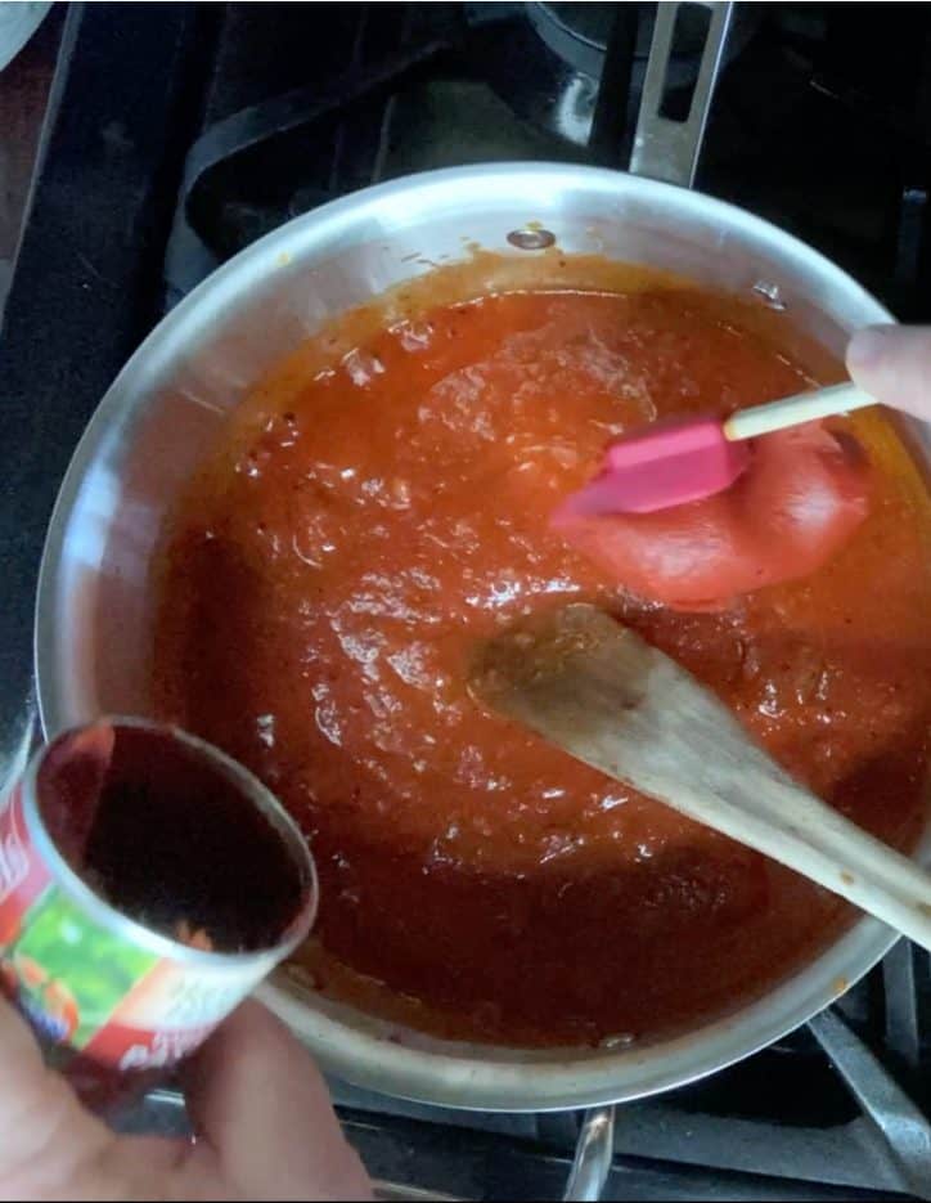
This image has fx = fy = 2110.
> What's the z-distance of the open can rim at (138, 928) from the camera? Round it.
In this image, the depth of the open can rim at (138, 928) is roughly 14 inches.
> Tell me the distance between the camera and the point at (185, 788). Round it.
The depth of the point at (185, 788) is 16 inches.
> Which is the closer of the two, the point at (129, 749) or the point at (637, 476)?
Depth-wise, of the point at (129, 749) and the point at (637, 476), the nearer is the point at (129, 749).
